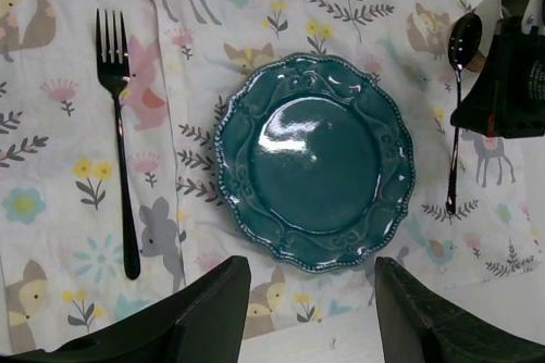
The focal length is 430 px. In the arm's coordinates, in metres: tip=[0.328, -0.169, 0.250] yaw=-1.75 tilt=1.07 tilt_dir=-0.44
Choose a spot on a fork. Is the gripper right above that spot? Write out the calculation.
Fork: pixel (111, 51)
Spot straight below the gripper: (200, 266)
Gap right in the picture ~ -0.077 m
Gap up in the picture ~ 0.173 m
Picture right, in the arm's axes = (cos(yaw), sin(yaw)) = (cos(-1.75), sin(-1.75)) = (-0.178, -0.984)
Picture up, in the arm's axes = (-sin(yaw), cos(yaw)) = (0.984, -0.178)
Move = gap right * picture right + gap up * picture up = -0.077 * (-0.178, -0.984) + 0.173 * (0.984, -0.178) = (0.184, 0.045) m
Goal = tip + move = (0.328, -0.169) + (0.184, 0.045) = (0.512, -0.124) m
Distance to move = sqrt(0.184**2 + 0.045**2) = 0.189 m
Lined up (within 0.02 m)? 0.189 >= 0.02, so no
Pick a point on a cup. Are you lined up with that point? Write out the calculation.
Cup: pixel (508, 2)
Spot straight below the gripper: (200, 266)
Gap right in the picture ~ 0.305 m
Gap up in the picture ~ 0.285 m
Picture right, in the arm's axes = (cos(yaw), sin(yaw)) = (cos(-1.75), sin(-1.75)) = (-0.178, -0.984)
Picture up, in the arm's axes = (-sin(yaw), cos(yaw)) = (0.984, -0.178)
Move = gap right * picture right + gap up * picture up = 0.305 * (-0.178, -0.984) + 0.285 * (0.984, -0.178) = (0.226, -0.351) m
Goal = tip + move = (0.328, -0.169) + (0.226, -0.351) = (0.554, -0.520) m
Distance to move = sqrt(0.226**2 + (-0.351)**2) = 0.417 m
Lined up (within 0.02 m)? 0.417 >= 0.02, so no
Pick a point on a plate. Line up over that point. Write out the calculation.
Plate: pixel (314, 146)
Spot straight below the gripper: (200, 266)
Gap right in the picture ~ 0.103 m
Gap up in the picture ~ 0.116 m
Picture right, in the arm's axes = (cos(yaw), sin(yaw)) = (cos(-1.75), sin(-1.75)) = (-0.178, -0.984)
Picture up, in the arm's axes = (-sin(yaw), cos(yaw)) = (0.984, -0.178)
Move = gap right * picture right + gap up * picture up = 0.103 * (-0.178, -0.984) + 0.116 * (0.984, -0.178) = (0.096, -0.122) m
Goal = tip + move = (0.328, -0.169) + (0.096, -0.122) = (0.424, -0.291) m
Distance to move = sqrt(0.096**2 + (-0.122)**2) = 0.155 m
Lined up to begin with (within 0.02 m)? 0.155 >= 0.02, so no
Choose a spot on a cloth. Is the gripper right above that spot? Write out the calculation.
Cloth: pixel (208, 19)
Spot straight below the gripper: (200, 266)
Gap right in the picture ~ -0.002 m
Gap up in the picture ~ 0.220 m
Picture right, in the arm's axes = (cos(yaw), sin(yaw)) = (cos(-1.75), sin(-1.75)) = (-0.178, -0.984)
Picture up, in the arm's axes = (-sin(yaw), cos(yaw)) = (0.984, -0.178)
Move = gap right * picture right + gap up * picture up = -0.002 * (-0.178, -0.984) + 0.220 * (0.984, -0.178) = (0.217, -0.037) m
Goal = tip + move = (0.328, -0.169) + (0.217, -0.037) = (0.545, -0.206) m
Distance to move = sqrt(0.217**2 + (-0.037)**2) = 0.220 m
Lined up (within 0.02 m)? 0.220 >= 0.02, so no
